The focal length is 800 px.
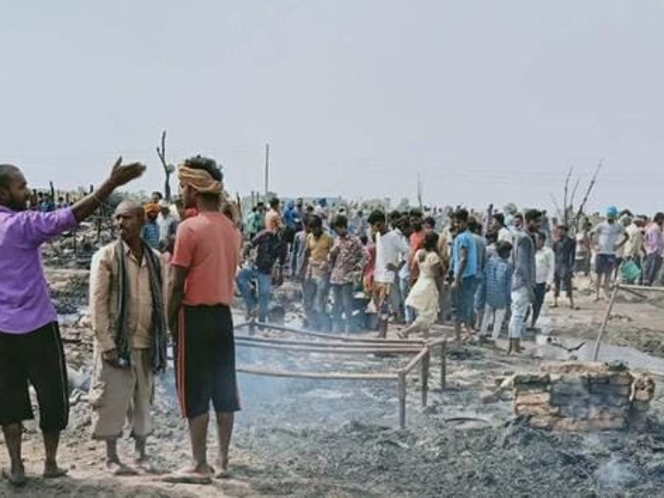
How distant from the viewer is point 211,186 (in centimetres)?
461

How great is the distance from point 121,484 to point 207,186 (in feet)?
5.80

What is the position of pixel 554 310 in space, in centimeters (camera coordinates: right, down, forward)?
(436, 120, 1568)

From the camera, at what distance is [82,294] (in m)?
16.0

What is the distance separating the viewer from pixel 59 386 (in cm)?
443

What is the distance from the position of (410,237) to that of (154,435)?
6970 mm

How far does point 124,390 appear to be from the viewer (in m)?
4.70

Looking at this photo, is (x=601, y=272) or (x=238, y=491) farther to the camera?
(x=601, y=272)

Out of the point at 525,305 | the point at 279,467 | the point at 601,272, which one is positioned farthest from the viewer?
the point at 601,272

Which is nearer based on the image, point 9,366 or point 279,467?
point 9,366

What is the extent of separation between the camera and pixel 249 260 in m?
11.9

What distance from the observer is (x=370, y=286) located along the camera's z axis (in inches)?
504

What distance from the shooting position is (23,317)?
430cm

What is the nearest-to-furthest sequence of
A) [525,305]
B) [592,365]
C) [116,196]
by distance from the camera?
[592,365] < [525,305] < [116,196]

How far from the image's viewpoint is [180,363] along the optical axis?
461 centimetres

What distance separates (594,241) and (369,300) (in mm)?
7266

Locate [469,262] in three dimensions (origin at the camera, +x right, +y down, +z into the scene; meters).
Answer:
(1.93, 0.19, 11.27)

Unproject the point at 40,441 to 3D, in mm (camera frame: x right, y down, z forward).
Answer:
(-2079, 1367, 5707)

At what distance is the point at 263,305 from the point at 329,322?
43.8 inches

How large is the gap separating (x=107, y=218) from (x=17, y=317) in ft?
76.1

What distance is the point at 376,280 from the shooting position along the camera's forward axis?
1228cm

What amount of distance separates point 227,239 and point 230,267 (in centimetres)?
17

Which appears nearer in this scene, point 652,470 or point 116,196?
point 652,470
